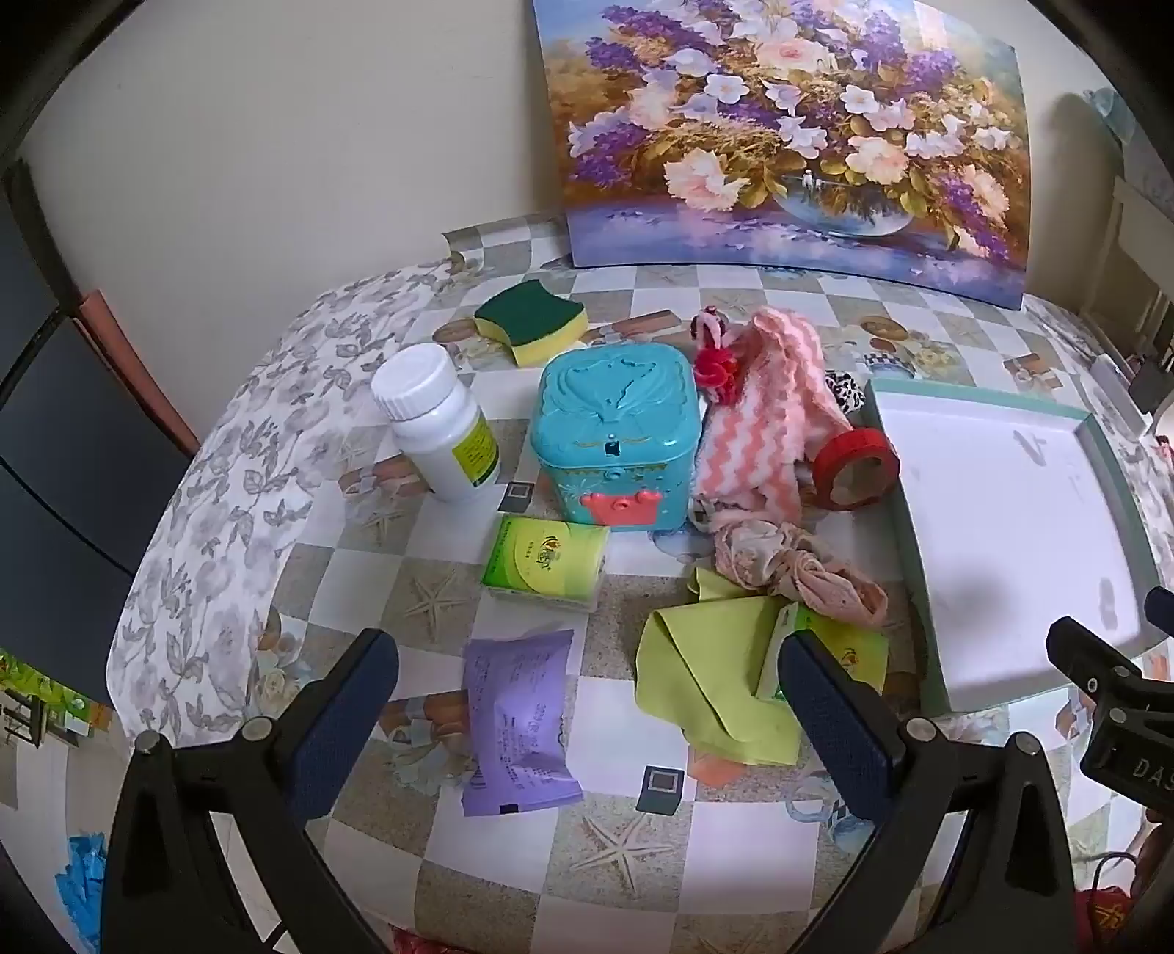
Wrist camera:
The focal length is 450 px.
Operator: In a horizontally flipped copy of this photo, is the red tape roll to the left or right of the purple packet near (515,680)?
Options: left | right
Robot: left
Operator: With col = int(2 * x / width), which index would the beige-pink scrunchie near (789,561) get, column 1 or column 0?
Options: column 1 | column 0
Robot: column 1
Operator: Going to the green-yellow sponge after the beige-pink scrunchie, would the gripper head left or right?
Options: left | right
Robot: left
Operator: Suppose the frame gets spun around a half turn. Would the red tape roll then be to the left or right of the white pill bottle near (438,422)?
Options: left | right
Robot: left
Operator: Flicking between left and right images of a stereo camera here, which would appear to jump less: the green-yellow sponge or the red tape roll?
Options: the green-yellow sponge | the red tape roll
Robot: the green-yellow sponge
